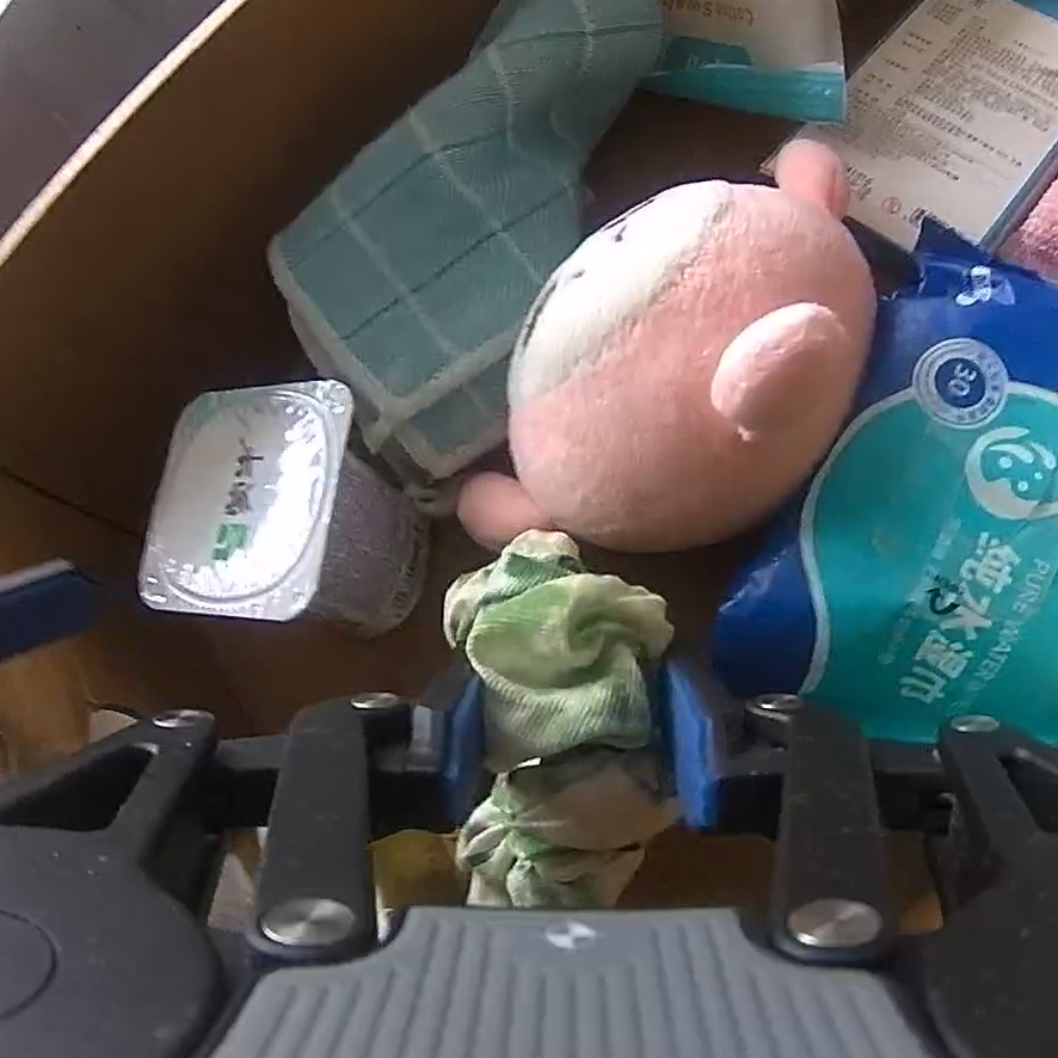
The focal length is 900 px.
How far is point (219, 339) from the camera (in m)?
0.265
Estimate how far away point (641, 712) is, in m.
0.122
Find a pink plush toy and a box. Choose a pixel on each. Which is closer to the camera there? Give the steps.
Pink plush toy: pixel (688, 362), depth ≈ 18.0 cm
Box: pixel (124, 303), depth ≈ 23.6 cm
Comparison: 18.0 < 23.6
Answer: pink plush toy
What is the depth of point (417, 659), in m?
0.241
